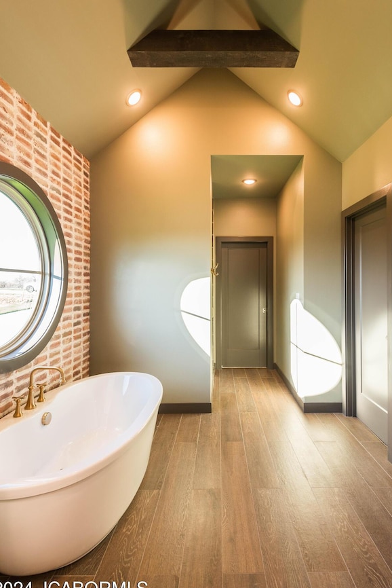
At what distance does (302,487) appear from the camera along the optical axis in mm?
2136

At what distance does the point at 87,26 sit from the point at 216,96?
5.27ft

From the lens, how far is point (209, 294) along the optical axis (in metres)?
3.43

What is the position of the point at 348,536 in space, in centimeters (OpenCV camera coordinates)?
(79, 125, 172)

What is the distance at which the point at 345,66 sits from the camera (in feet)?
7.91

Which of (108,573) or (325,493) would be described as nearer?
(108,573)

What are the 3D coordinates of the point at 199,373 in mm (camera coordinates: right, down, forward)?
(31, 805, 3401)

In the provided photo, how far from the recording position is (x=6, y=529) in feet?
4.26

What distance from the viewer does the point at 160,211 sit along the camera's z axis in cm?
339

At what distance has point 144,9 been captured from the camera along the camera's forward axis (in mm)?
2240

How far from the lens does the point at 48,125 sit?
8.29 feet

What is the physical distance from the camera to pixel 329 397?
3384 mm

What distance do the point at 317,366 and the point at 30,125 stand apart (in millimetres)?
3234

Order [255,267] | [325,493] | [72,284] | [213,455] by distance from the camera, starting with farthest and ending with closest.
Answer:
[255,267] → [72,284] → [213,455] → [325,493]

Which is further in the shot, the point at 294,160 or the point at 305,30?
the point at 294,160

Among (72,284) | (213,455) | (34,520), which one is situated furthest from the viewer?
(72,284)

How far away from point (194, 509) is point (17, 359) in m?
1.41

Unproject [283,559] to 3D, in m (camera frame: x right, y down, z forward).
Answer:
(0.41, 1.25, 1.57)

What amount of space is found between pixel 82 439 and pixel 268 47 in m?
3.22

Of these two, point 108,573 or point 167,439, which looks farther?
point 167,439

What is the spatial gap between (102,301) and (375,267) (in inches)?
102

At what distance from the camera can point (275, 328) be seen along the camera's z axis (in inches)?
198

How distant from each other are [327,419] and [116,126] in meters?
3.47
